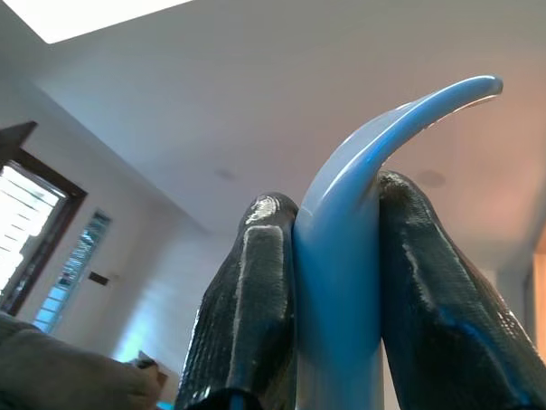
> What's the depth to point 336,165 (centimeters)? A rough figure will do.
About 8 cm
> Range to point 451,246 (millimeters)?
About 63 mm
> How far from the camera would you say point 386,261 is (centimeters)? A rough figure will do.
About 7 cm
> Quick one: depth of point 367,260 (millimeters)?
About 73 mm
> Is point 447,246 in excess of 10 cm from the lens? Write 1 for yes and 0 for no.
0
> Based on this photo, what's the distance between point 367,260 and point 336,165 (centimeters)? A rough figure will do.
About 2 cm
